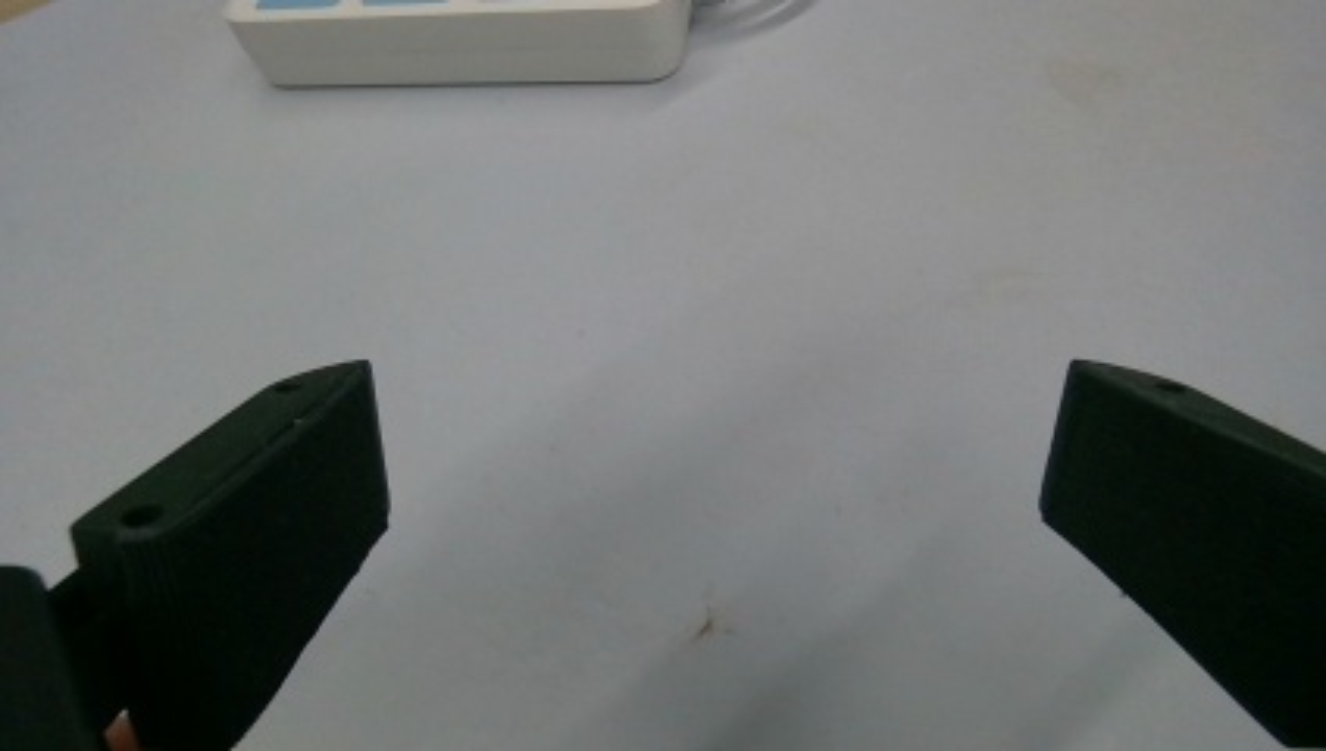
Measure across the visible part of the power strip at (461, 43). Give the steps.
Real span ≈ 16.4 cm
Edge pixels: (239, 43), (686, 43)
Apparent span = 686 - 239 = 447 px
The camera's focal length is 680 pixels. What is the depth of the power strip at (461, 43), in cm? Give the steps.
Distance = focal length × real span / apparent span = 680 × 16.4 / 447 = 24.9 cm
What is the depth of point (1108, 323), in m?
0.168
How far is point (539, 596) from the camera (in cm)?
15.0
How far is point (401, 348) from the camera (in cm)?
19.1
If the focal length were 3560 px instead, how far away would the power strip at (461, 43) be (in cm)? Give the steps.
Distance = focal length × real span / apparent span = 3560 × 16.4 / 447 = 130.6 cm
